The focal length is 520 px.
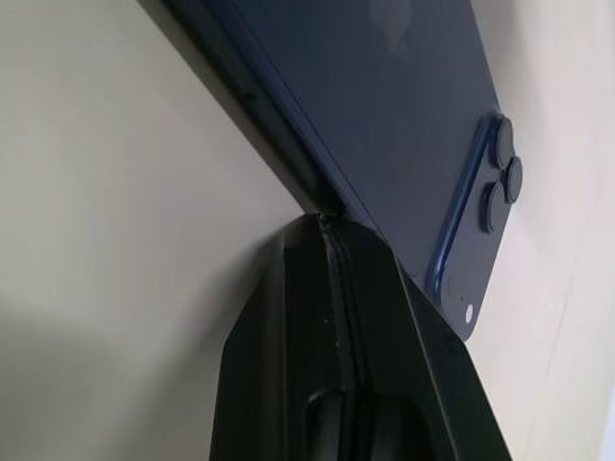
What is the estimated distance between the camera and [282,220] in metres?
0.094

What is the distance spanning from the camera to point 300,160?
87mm

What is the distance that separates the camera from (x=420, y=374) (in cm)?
6.1

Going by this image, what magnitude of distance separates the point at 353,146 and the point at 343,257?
0.024m

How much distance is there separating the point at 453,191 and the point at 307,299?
81 mm

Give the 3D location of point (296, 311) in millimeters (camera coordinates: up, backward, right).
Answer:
(-10, -67, -1)

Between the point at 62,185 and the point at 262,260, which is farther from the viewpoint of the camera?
the point at 262,260

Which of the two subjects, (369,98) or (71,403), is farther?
(369,98)

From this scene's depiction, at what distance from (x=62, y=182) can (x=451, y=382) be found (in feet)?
0.178

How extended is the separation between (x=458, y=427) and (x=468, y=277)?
98 millimetres

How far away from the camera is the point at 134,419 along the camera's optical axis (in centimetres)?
7.7

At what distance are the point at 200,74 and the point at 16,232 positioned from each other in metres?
0.034

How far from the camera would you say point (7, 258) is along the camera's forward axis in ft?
0.201

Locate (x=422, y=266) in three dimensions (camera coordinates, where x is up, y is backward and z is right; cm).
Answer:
(-0.9, -12.8, 2.7)

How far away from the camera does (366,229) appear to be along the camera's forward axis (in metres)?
0.089

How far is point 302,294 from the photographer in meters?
0.071

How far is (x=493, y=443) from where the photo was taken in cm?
5.9

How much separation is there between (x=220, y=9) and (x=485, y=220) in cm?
11.1

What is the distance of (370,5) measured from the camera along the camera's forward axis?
0.094m

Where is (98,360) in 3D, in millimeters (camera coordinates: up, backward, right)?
(-18, -70, -29)
